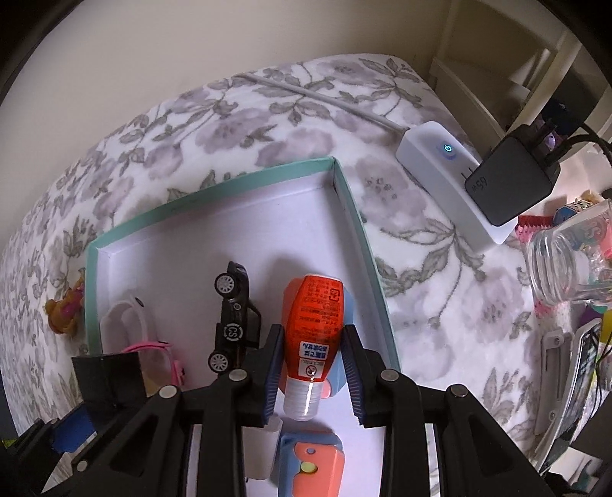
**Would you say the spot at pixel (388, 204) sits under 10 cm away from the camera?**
nope

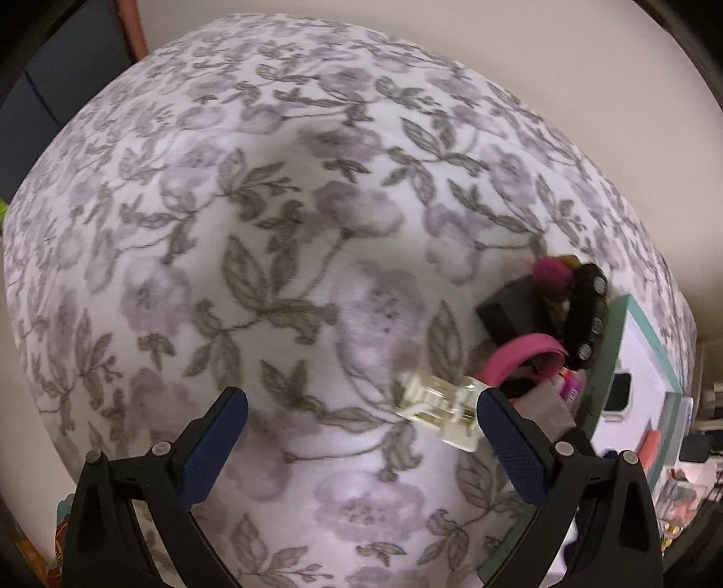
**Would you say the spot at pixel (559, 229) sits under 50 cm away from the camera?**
yep

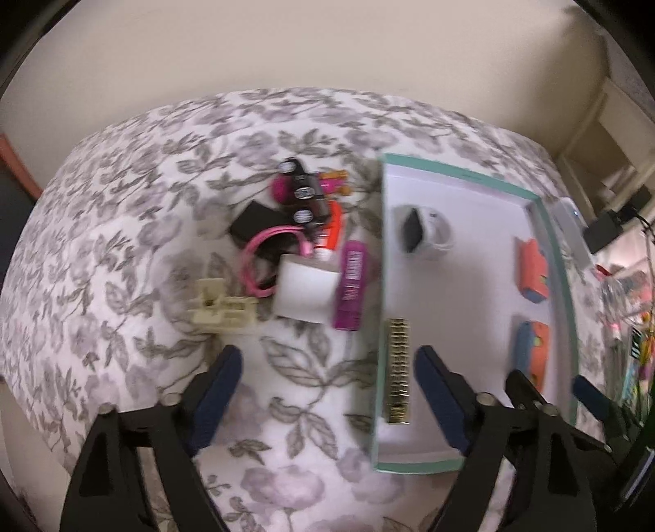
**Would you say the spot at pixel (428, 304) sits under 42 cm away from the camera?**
yep

